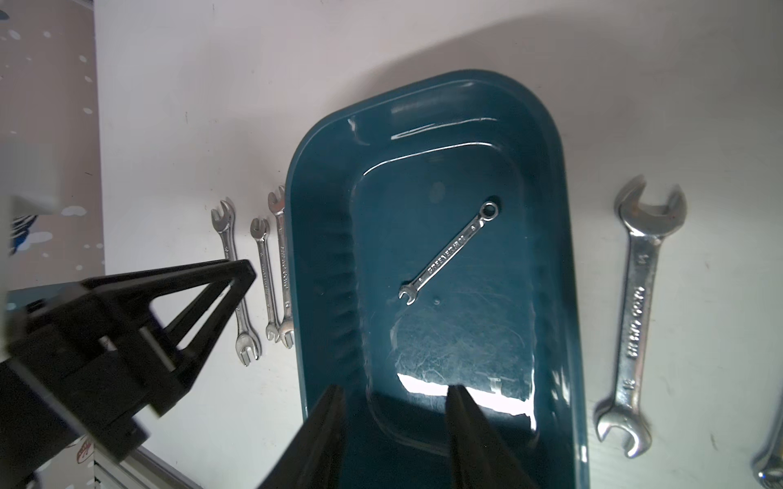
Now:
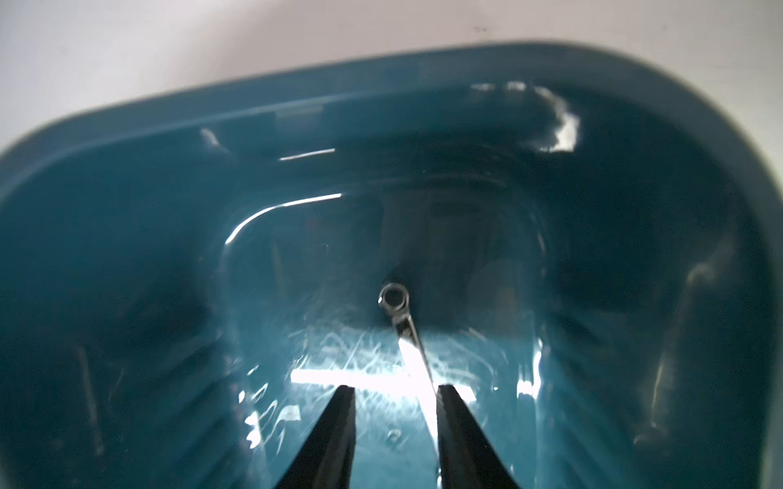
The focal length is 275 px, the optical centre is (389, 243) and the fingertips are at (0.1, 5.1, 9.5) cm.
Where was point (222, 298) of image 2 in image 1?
[351, 211]
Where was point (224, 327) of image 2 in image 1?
[352, 227]
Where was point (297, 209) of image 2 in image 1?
[391, 163]
